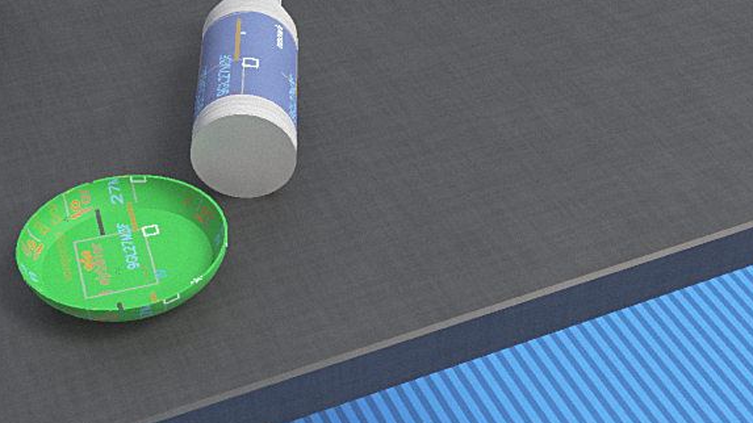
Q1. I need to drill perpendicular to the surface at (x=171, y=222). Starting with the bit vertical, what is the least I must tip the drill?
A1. 0 deg

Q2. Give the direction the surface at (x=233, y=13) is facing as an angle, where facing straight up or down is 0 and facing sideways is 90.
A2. 14 deg

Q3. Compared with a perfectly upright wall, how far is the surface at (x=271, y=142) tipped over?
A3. 0 deg

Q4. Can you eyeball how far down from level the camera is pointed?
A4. 40 deg

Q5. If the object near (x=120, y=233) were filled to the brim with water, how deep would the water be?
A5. 0.013m

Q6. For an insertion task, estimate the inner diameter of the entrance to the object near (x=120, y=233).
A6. 0.086m

